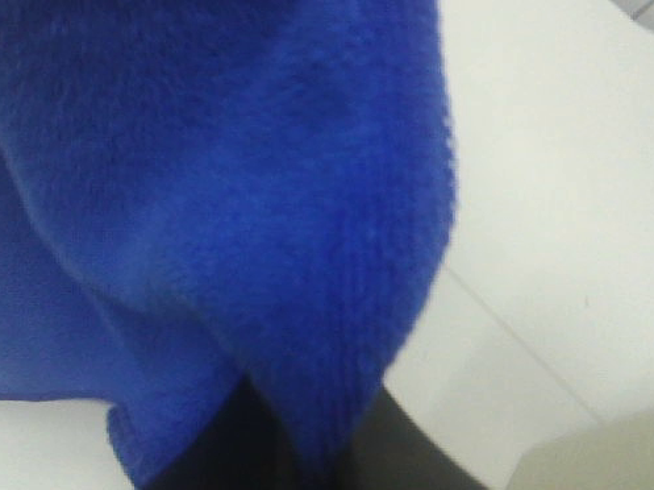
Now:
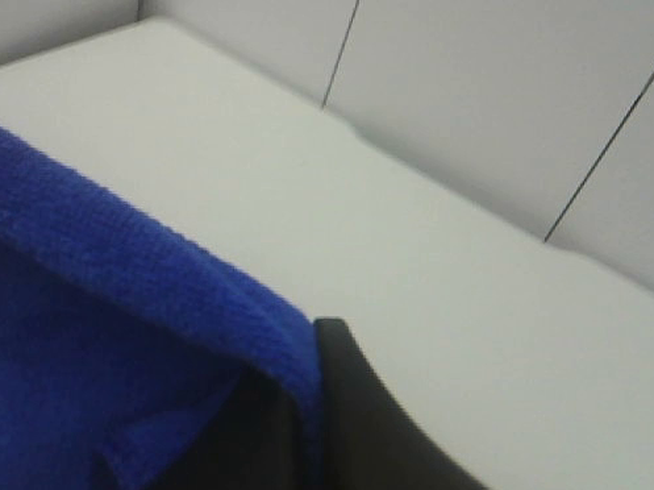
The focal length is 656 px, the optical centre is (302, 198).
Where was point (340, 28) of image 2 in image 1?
out of view
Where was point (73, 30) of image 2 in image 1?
out of view
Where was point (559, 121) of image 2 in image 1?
out of view
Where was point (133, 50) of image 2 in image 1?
out of view
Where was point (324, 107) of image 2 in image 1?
out of view
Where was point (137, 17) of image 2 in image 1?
out of view
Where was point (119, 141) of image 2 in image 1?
out of view
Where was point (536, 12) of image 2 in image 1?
out of view
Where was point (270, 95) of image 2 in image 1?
out of view
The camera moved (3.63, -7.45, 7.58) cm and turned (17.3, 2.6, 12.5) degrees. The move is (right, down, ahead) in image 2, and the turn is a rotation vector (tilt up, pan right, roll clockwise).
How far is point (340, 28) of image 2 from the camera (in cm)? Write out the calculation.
Match in image 1: out of view, so can't triangulate
Depth by eye ≈ 76.0 cm
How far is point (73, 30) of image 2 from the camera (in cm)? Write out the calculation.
Match in image 1: out of view, so can't triangulate
Depth by eye ≈ 79.7 cm
